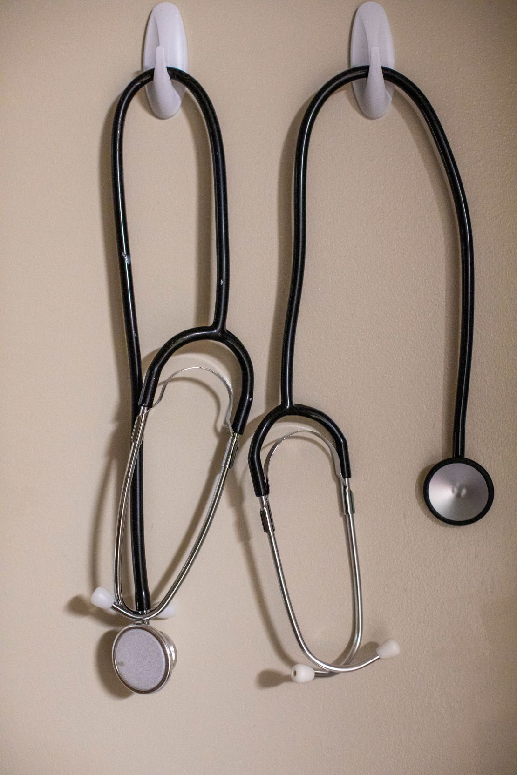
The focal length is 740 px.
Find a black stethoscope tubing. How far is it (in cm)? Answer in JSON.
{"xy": [189, 335], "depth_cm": 46.6}
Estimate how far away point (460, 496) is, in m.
0.467
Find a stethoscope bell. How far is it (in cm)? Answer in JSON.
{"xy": [458, 490], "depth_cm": 46.8}
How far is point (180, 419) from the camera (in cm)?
50.9
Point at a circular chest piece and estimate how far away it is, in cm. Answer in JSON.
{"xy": [143, 658], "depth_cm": 48.6}
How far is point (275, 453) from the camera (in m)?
0.498
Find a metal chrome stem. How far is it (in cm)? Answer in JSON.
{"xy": [198, 539], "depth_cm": 47.4}
